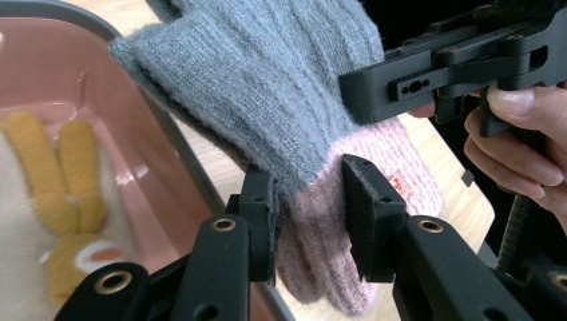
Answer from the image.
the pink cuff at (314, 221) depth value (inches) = 3.6
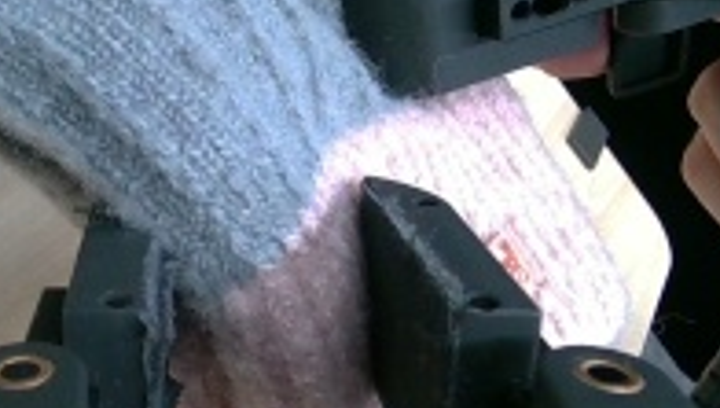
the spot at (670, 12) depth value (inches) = 5.3
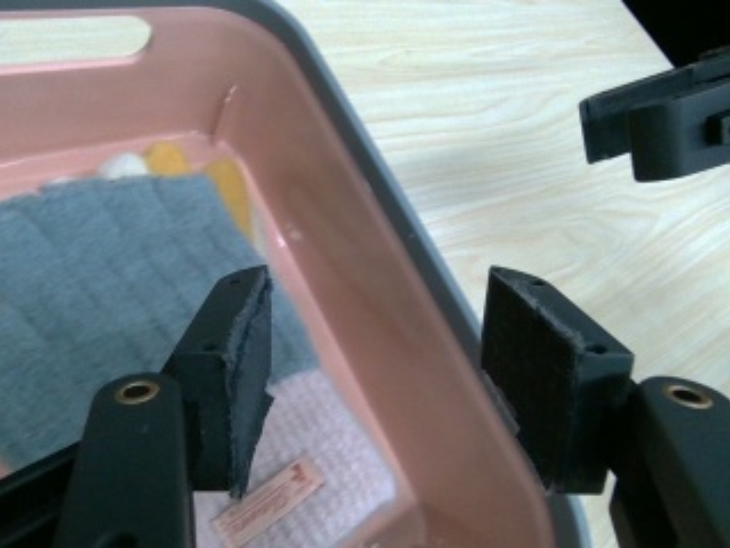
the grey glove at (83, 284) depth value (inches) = 6.1
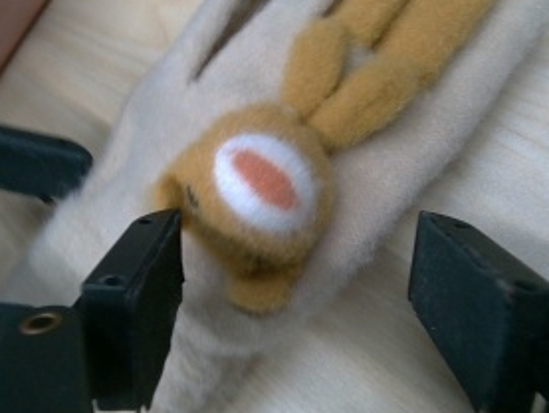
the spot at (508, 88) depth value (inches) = 5.1
